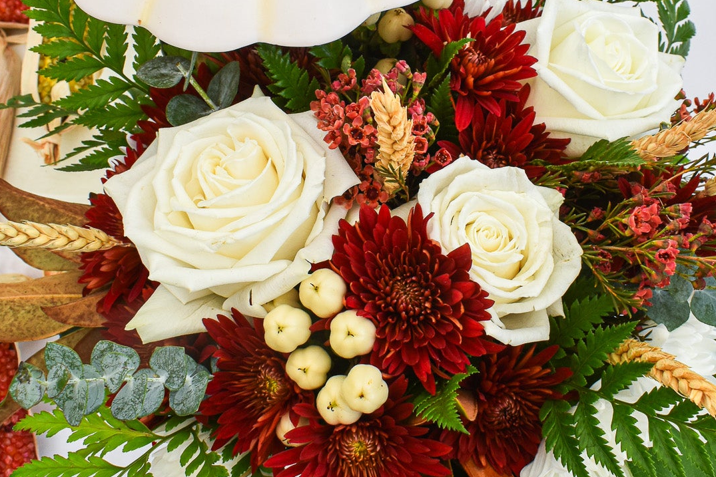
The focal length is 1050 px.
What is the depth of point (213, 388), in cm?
43.5
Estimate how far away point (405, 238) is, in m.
0.41
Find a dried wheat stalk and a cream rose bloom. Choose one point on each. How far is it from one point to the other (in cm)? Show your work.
Dried wheat stalk: at (28, 235), depth ~ 40.8 cm
Cream rose bloom: at (230, 213), depth ~ 41.4 cm
Difference in the image plane ~ 7.8 cm
Depth difference = 41.4 - 40.8 = 0.6 cm
Straight-line distance = sqrt(difference in the image plane**2 + depth difference**2) = sqrt(7.8**2 + 0.6**2) = 7.8 cm
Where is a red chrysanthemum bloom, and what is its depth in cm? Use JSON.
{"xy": [412, 295], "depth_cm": 40.9}
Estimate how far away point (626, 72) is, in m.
0.46
